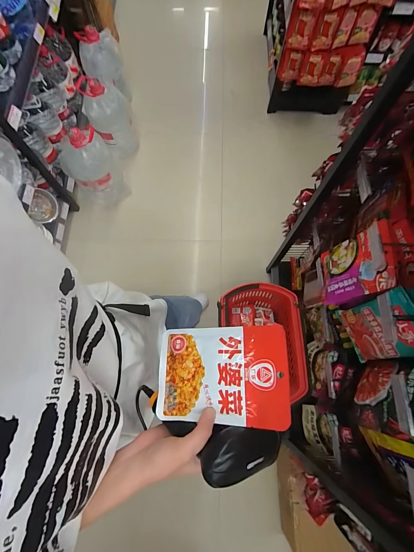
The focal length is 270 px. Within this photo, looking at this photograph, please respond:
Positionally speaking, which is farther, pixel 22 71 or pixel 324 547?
pixel 22 71

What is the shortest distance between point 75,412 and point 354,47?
6.602 feet

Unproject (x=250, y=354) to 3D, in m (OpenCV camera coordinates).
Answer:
(0.055, 0.098, 0.334)

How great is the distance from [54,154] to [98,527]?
6.770 ft

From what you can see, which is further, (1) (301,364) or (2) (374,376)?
(1) (301,364)

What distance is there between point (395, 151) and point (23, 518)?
3.031 ft

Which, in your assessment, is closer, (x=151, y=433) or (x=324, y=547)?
(x=151, y=433)

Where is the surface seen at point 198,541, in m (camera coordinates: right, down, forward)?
(-0.046, 1.378, 1.390)

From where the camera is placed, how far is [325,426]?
903mm

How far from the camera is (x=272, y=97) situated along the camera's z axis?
5.989 feet

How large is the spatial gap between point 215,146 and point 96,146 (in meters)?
0.901

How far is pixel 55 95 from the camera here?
5.191 ft

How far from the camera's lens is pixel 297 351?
3.479 feet

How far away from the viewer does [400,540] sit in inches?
18.16

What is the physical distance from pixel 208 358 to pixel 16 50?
1627mm

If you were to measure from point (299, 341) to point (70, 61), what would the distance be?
2020 mm

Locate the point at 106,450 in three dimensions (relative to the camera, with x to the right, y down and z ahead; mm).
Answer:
(-112, 194, 299)

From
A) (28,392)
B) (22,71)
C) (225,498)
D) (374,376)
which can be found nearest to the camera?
(28,392)

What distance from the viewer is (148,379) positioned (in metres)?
0.455

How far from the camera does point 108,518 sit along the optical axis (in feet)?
4.918

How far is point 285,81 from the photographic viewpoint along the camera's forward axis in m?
1.637

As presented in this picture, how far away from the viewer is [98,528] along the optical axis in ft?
4.699

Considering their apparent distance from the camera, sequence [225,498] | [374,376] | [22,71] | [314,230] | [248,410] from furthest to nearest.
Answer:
[225,498]
[22,71]
[314,230]
[374,376]
[248,410]
